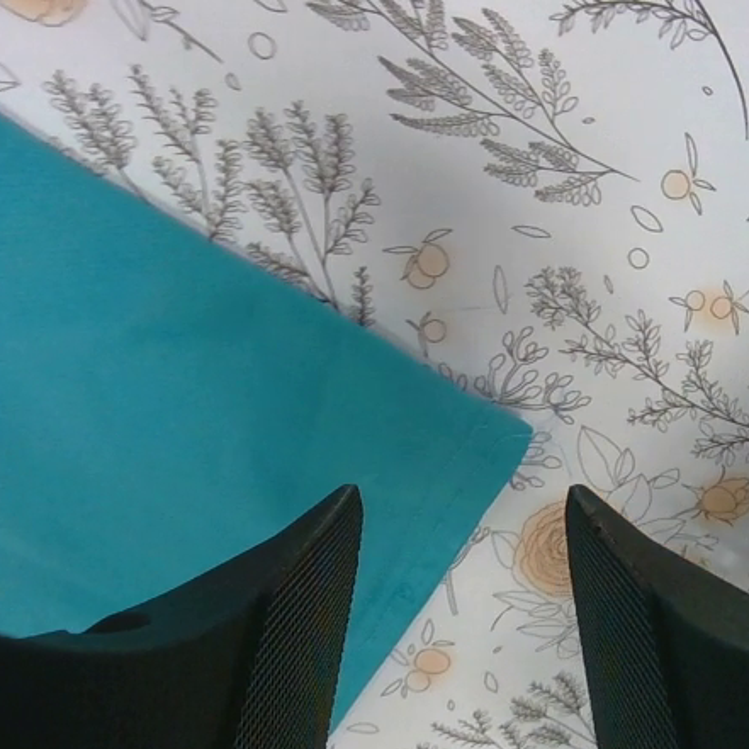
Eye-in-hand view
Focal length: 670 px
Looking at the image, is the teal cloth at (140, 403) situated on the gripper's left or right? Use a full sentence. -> To reach the teal cloth at (140, 403), the hand has to go left.
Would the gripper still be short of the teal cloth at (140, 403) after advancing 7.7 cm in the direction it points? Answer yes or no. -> No.
